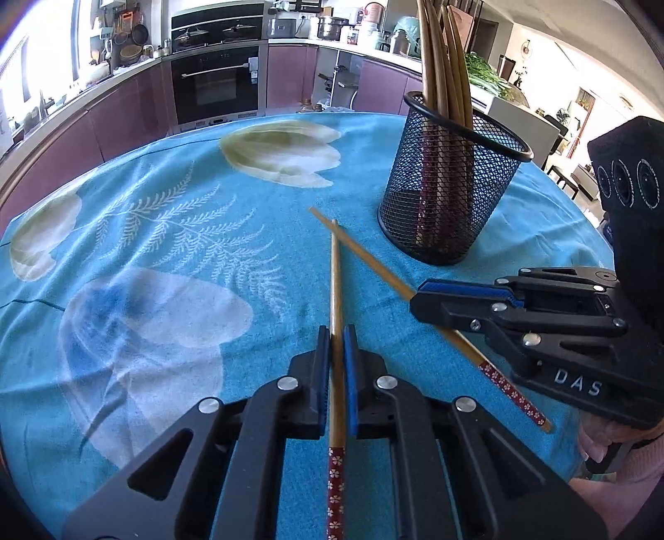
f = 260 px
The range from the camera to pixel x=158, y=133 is 149.1 centimetres.
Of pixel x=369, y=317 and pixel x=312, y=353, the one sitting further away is pixel x=369, y=317.
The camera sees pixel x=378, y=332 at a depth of 13.4 centimetres.
